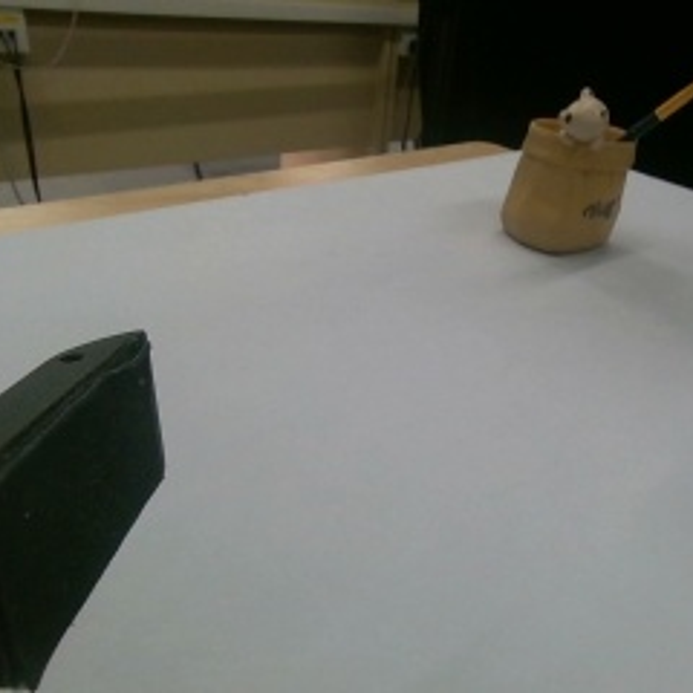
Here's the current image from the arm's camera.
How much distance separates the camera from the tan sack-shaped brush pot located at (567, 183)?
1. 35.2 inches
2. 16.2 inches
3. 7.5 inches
2. 16.2 inches
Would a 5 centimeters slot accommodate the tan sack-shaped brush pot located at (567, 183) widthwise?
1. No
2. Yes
1. No
